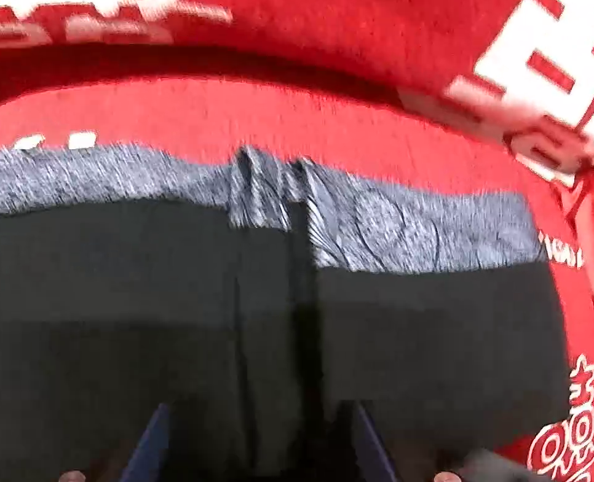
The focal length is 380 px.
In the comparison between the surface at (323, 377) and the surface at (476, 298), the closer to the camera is the surface at (323, 377).
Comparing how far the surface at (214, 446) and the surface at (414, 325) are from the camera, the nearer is the surface at (214, 446).
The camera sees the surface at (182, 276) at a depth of 0.158 meters.
